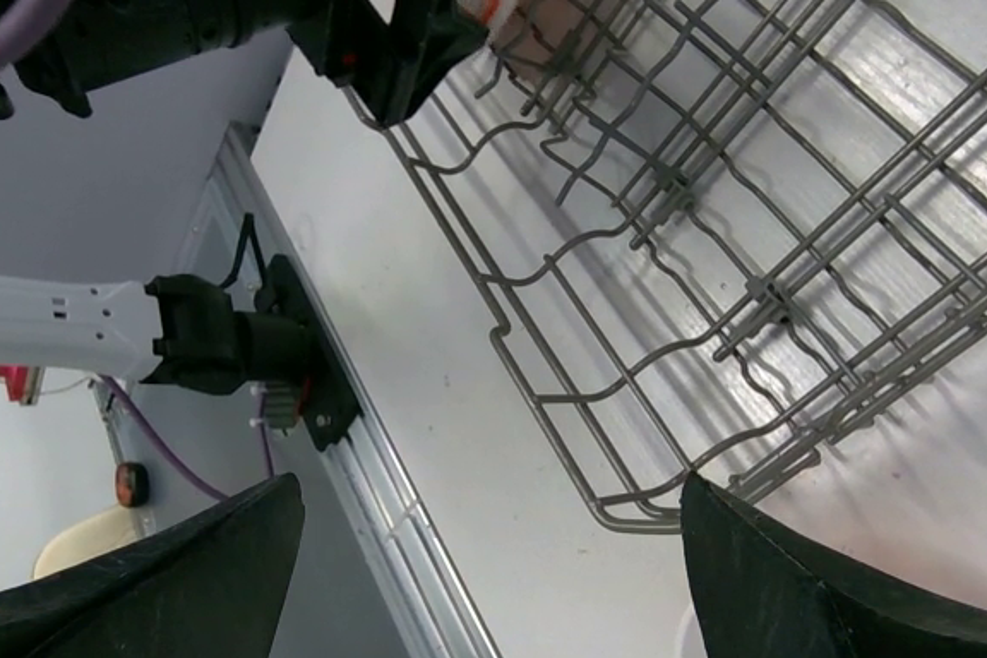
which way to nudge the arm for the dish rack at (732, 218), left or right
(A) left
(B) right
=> B
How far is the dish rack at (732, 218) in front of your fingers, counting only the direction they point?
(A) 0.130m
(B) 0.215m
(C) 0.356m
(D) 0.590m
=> B
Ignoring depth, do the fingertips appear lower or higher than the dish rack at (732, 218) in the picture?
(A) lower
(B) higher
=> A
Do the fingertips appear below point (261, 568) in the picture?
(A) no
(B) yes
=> A
